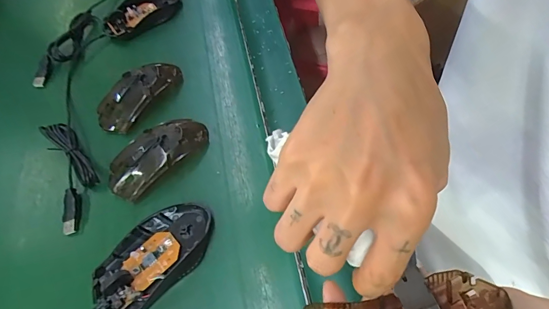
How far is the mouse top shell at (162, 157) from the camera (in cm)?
38.0
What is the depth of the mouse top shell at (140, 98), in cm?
42.8
